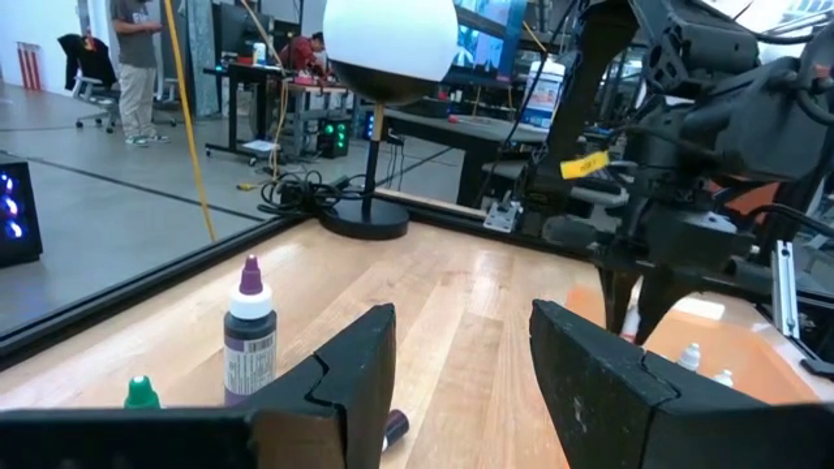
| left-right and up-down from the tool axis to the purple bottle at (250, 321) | Left by 12.2 cm and down by 9.0 cm. |
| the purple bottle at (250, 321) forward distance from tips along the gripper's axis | 14.5 cm. |
